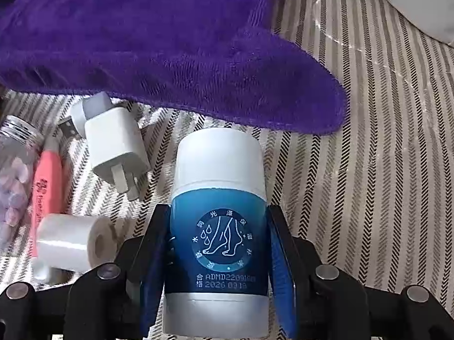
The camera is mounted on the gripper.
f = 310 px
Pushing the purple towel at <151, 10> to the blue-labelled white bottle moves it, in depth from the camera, closer
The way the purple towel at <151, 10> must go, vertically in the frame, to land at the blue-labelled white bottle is down.
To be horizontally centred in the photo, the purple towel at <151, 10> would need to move right.
